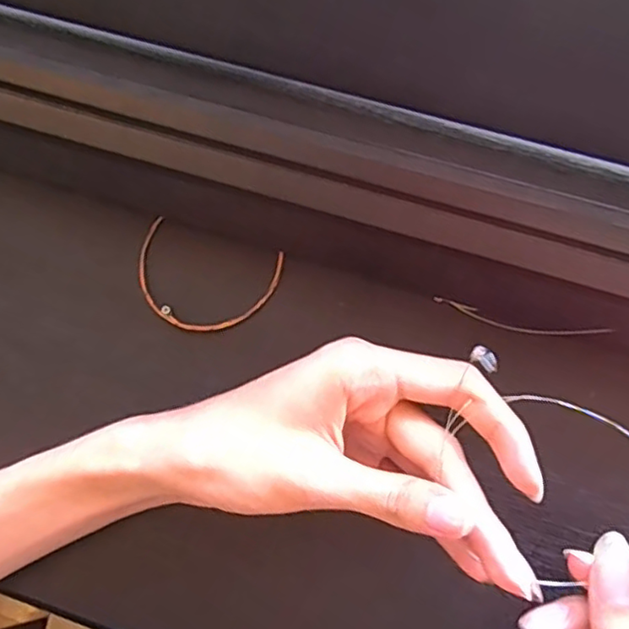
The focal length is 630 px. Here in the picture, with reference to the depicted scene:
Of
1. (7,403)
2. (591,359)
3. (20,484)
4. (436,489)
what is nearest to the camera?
(436,489)

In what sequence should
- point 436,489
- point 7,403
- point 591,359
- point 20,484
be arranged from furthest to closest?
point 7,403 → point 591,359 → point 20,484 → point 436,489

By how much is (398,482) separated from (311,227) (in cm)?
12.7

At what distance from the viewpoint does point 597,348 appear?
284 mm

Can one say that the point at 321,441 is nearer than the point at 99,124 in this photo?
Yes

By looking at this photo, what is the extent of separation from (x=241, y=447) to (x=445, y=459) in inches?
2.98

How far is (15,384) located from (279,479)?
17.3 centimetres

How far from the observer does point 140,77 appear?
27.3cm

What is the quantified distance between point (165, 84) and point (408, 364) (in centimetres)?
15.5

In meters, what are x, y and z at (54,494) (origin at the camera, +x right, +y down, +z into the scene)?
(-0.103, 0.071, 0.250)

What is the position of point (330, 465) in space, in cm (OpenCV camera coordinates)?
(0.6, 5.6, 23.4)

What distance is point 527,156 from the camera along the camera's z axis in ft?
0.86

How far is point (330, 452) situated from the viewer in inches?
9.33

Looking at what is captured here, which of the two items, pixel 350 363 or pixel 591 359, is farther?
pixel 591 359

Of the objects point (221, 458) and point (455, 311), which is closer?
point (221, 458)

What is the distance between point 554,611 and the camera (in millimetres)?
223

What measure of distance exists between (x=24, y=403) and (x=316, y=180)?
0.19 meters

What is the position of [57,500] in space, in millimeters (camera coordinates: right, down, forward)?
(-102, 74, 251)

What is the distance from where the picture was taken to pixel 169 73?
0.27m

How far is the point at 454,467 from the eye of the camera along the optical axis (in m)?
0.23

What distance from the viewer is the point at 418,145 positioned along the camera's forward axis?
26.1 centimetres

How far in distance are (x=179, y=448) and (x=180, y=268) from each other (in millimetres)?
111

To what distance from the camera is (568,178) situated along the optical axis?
0.838ft
